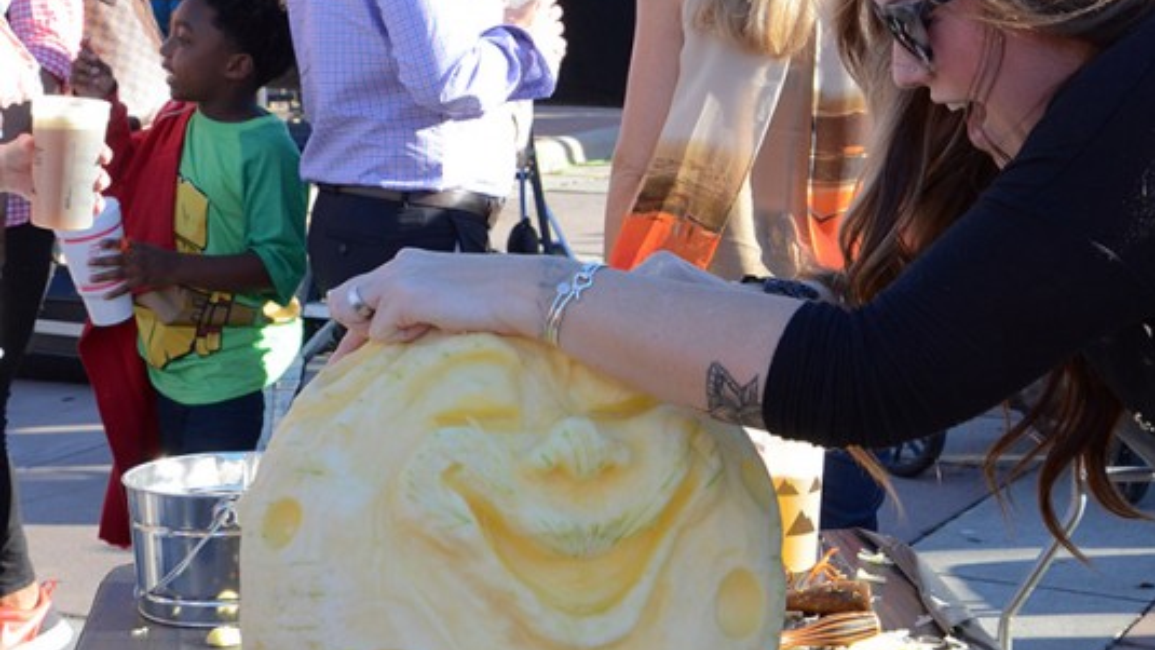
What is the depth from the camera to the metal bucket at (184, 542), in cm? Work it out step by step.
Edges: (194, 455), (194, 630)
Actual span parallel to the image plane ≈ 23.8 cm
Apparent span = 630 − 455 = 175 px
Focal length ≈ 1720 px
Depth = focal length × actual span ÷ apparent span = 1720 × 23.8 ÷ 175 = 233.9 cm
